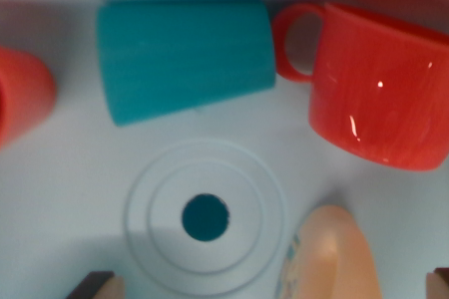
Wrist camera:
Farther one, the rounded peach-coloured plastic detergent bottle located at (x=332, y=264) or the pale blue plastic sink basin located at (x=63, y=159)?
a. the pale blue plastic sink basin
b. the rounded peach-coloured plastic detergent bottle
a
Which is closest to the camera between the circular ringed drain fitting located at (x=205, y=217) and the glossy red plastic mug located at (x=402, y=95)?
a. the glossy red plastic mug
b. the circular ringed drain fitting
a
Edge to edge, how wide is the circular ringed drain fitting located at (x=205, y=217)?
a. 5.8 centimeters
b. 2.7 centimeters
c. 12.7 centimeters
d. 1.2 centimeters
a
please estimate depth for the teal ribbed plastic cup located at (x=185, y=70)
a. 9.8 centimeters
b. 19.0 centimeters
b
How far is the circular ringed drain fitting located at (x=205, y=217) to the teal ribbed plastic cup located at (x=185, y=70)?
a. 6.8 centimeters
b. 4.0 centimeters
a
